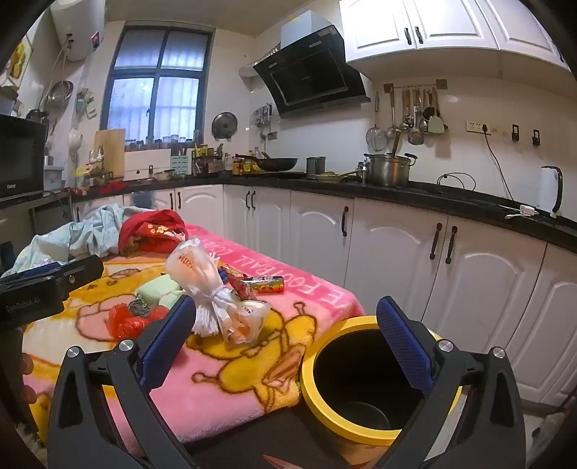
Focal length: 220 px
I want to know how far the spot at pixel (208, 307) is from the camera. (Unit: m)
0.279
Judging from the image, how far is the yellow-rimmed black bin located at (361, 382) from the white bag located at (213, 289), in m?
0.403
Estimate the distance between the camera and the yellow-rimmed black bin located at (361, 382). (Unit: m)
0.412
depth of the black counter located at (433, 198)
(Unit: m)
0.599
